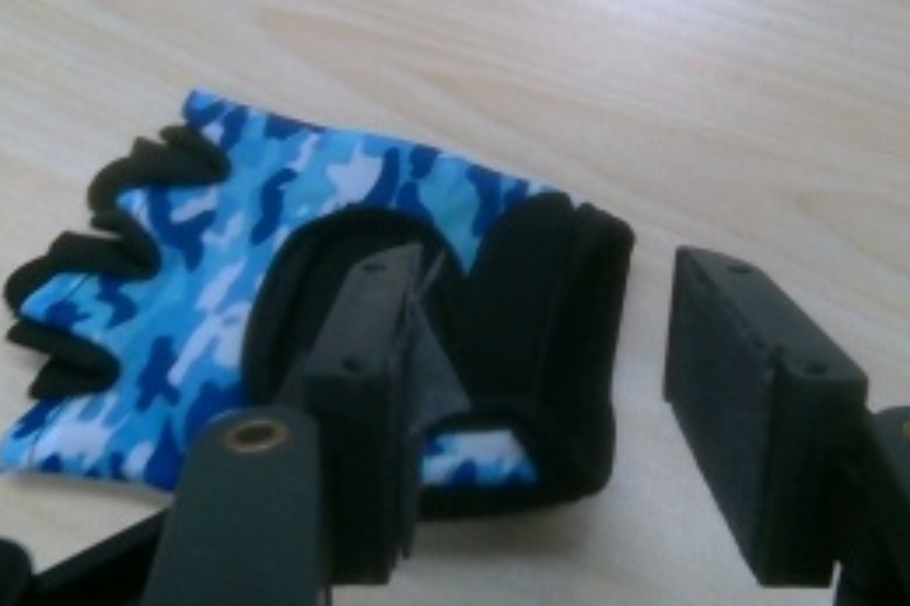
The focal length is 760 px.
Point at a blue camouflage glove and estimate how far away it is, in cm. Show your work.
Location: (173, 306)
Edge pixels: (16, 275), (615, 331)
Size in pixels = √((615 - 16)² + (331 - 275)²) = 602 px
Real size ≈ 12.6 cm
Depth = focal length × real size / size in pixels = 760 × 12.6 / 602 = 15.9 cm
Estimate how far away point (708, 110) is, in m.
0.19
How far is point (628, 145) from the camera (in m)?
0.19
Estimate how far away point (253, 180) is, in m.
0.17
